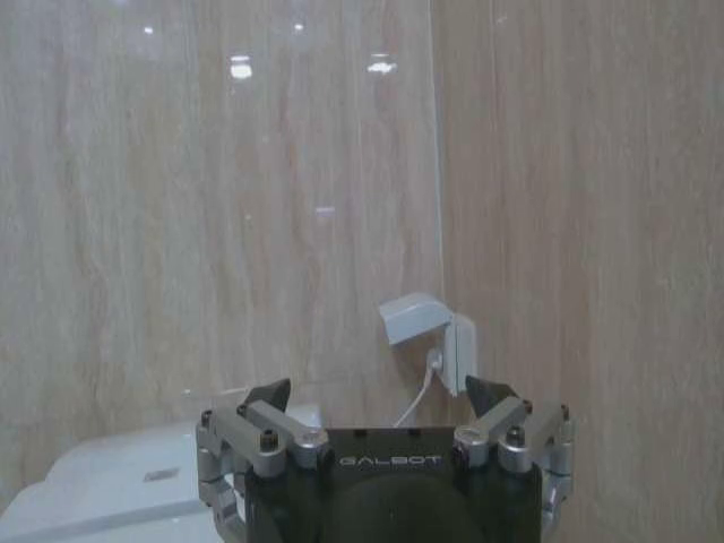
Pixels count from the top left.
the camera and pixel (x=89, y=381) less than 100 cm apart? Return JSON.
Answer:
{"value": true}
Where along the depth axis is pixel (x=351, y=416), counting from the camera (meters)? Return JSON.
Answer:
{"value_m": 0.702}
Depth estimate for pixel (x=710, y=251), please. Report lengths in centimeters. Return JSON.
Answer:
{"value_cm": 24.1}
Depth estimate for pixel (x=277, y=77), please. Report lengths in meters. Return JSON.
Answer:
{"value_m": 0.671}
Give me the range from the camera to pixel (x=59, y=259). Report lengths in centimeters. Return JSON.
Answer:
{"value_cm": 63.9}
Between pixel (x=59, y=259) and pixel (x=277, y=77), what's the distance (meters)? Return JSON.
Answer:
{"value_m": 0.458}
